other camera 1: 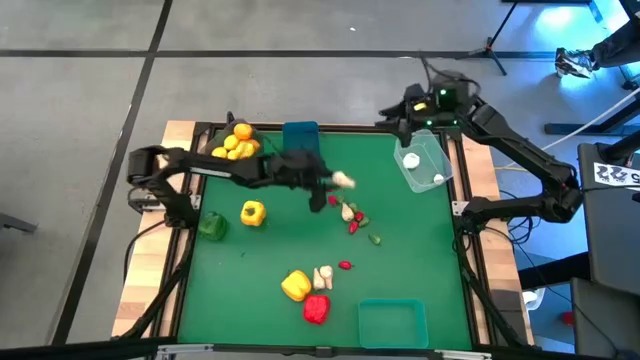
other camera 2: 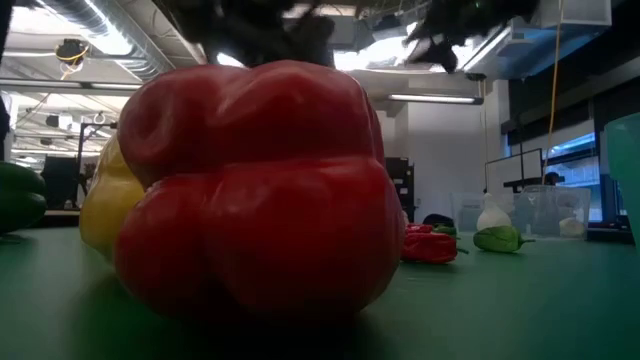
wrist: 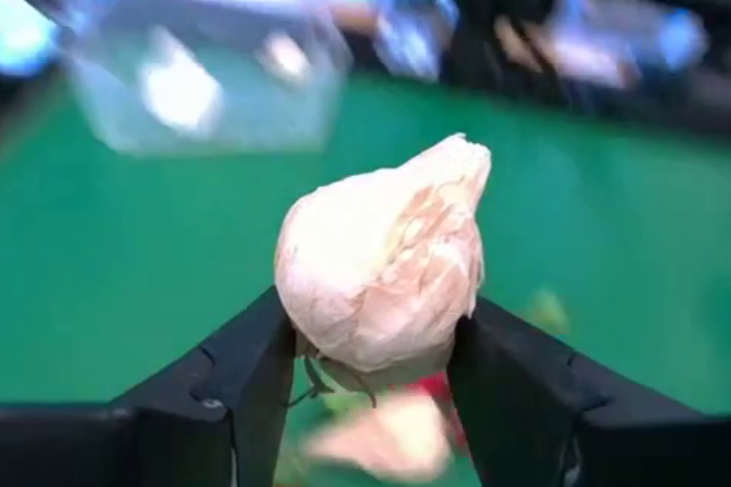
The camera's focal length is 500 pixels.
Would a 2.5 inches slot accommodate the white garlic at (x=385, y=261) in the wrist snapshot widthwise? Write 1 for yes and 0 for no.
1
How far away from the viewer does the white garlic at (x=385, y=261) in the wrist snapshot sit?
About 3 inches
